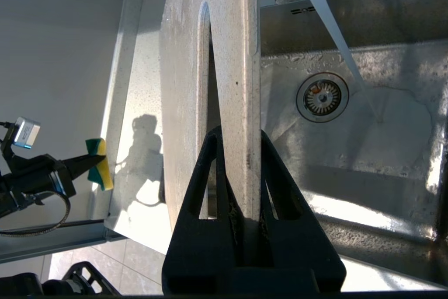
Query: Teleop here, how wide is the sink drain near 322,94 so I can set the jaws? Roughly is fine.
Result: Roughly 11cm
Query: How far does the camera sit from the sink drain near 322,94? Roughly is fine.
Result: Roughly 64cm
